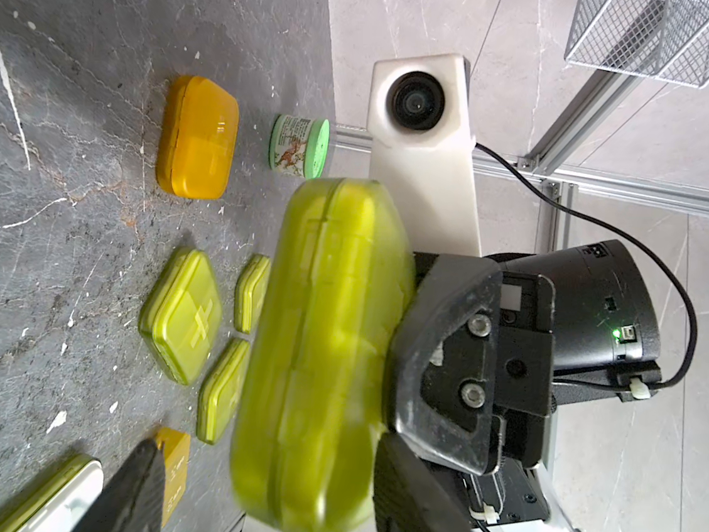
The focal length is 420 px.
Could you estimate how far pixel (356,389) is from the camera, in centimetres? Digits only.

9.0

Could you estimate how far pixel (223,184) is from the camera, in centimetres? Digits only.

28.4

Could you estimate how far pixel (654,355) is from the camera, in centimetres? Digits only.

23.7

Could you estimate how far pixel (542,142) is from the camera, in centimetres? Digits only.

88.7

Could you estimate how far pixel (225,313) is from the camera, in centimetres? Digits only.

42.7

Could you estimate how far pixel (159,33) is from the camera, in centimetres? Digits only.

20.2

